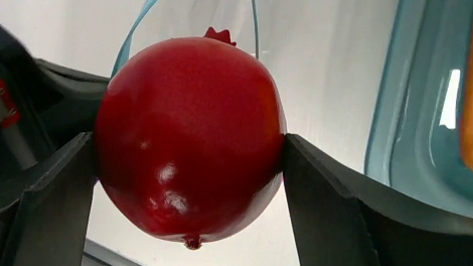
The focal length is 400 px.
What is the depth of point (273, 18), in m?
0.33
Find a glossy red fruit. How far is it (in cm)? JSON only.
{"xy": [190, 137], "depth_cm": 12.0}
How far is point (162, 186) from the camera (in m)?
0.12
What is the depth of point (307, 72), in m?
0.32
